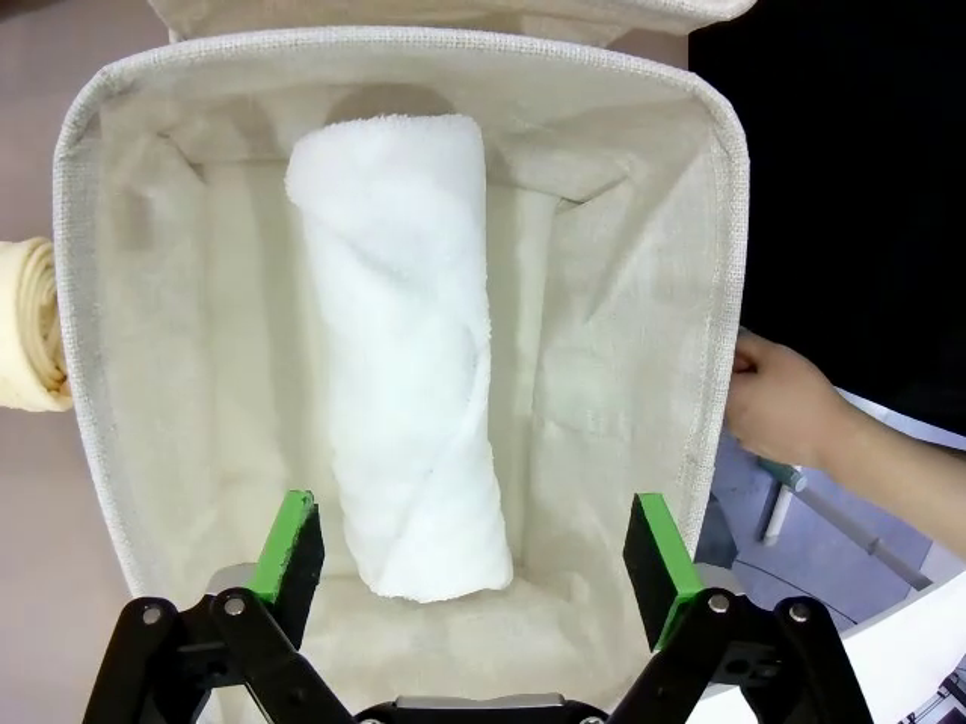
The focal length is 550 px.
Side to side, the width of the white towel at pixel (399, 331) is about 6.3 cm.
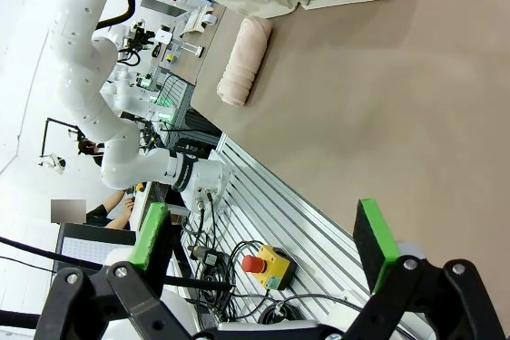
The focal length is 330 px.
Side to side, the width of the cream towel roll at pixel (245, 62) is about 7.3 cm.
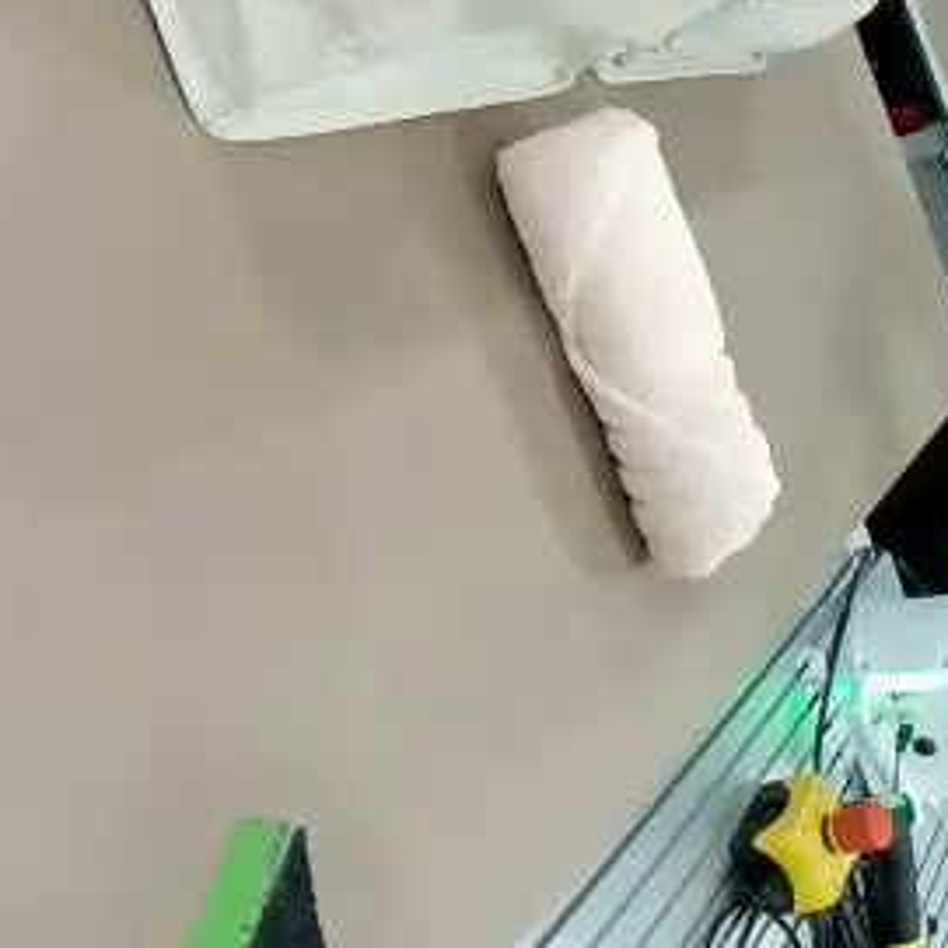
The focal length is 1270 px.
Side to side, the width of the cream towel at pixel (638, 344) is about 7.0 cm.
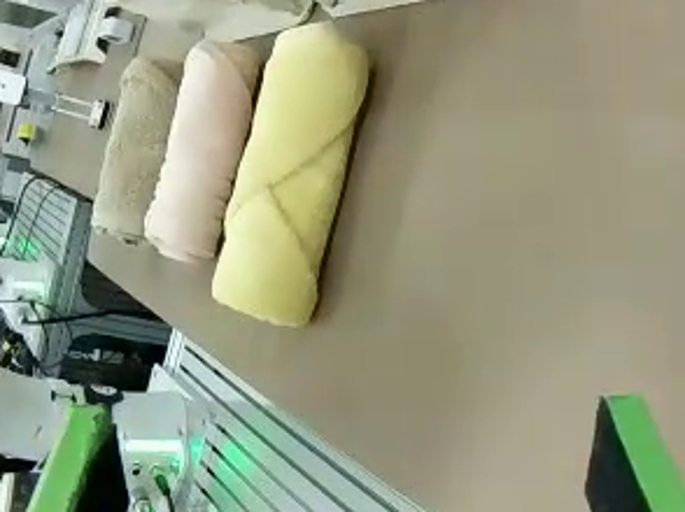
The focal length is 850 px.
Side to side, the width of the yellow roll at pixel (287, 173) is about 7.9 cm.
